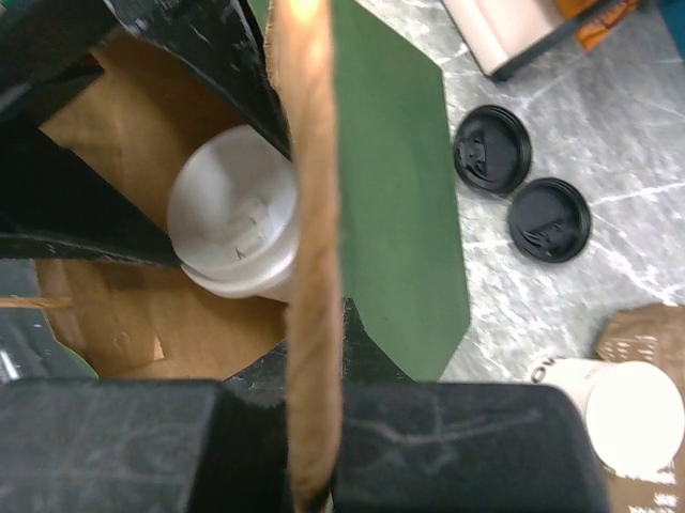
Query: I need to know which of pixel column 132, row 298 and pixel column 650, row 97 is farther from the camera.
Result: pixel column 650, row 97
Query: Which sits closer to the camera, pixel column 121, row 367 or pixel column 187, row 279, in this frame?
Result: pixel column 121, row 367
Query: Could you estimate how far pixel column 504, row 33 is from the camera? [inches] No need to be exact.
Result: 17 inches
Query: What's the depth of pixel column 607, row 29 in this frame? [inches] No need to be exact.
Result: 17 inches
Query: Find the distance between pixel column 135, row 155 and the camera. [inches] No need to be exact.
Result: 9 inches
